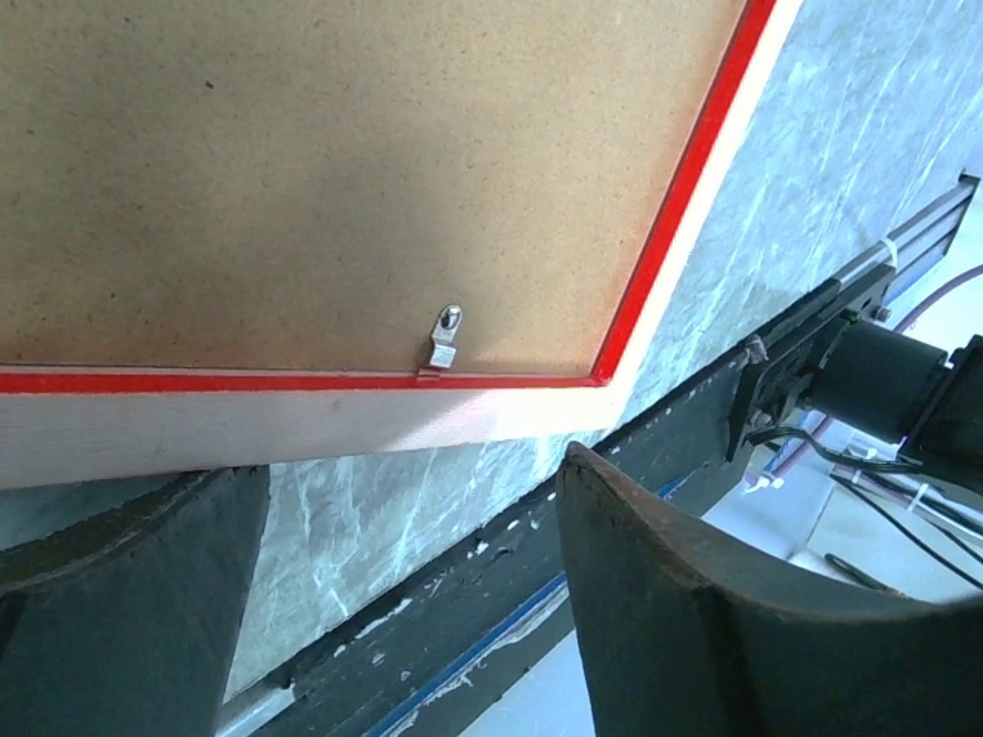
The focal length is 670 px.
### What's the lateral misalignment of the metal clip located at [450, 318] relative to the jaws?
right 0.4 inches

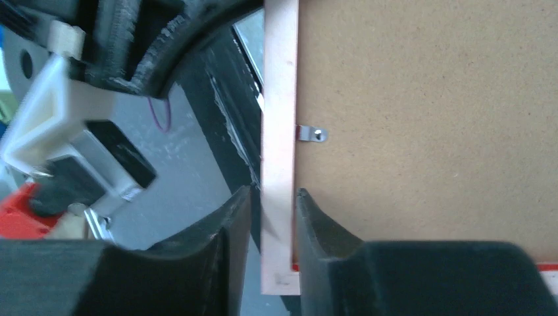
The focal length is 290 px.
### What's the lateral misalignment of the small metal clip located at [308, 133] relative to the jaws?
right 0.8 inches

